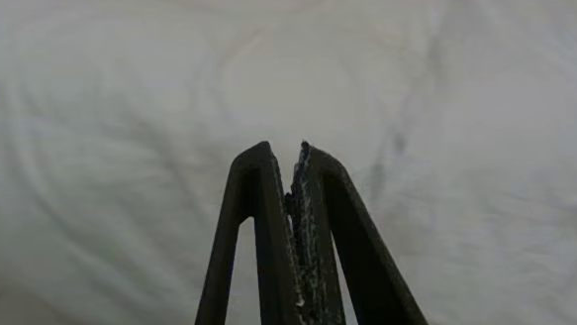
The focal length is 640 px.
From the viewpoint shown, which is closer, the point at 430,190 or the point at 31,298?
the point at 430,190

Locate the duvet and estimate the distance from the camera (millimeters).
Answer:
(163, 52), 757 millimeters

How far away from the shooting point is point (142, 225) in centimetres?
71.4

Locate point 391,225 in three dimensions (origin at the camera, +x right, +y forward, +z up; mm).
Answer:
(87, 559, -55)

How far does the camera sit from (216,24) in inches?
32.05

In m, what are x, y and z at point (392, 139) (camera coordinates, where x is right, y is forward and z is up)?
(0.095, 0.609, 0.021)

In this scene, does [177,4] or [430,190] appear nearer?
[430,190]

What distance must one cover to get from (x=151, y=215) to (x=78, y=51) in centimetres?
23.2

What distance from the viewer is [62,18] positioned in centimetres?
82.5

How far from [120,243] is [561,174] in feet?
1.527

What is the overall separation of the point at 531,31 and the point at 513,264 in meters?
0.276

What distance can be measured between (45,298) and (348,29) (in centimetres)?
50.8

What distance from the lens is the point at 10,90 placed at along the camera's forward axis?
77.0 cm

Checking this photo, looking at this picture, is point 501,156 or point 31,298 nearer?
point 501,156

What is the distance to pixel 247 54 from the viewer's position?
75.4cm

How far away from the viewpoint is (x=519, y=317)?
0.529 m

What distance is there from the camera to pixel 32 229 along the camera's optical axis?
757 millimetres

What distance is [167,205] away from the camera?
70.1 cm
